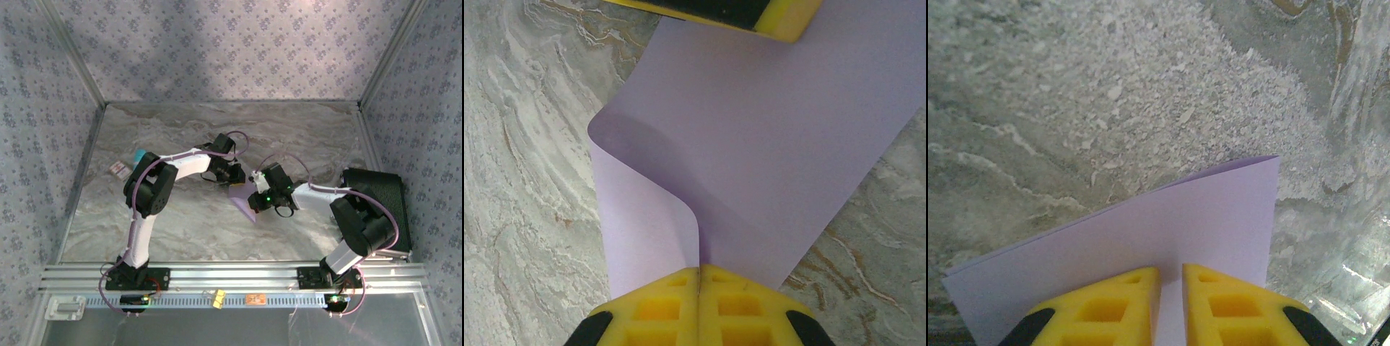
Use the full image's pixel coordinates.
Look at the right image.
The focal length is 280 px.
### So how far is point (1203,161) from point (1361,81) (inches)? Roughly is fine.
approx. 4 in

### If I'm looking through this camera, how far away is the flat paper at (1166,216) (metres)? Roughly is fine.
approx. 0.09 m

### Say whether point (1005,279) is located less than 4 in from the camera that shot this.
yes

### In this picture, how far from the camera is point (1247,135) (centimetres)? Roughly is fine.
approx. 10 cm

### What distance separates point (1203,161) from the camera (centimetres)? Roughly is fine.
approx. 9 cm

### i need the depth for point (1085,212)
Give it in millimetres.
approx. 71 mm

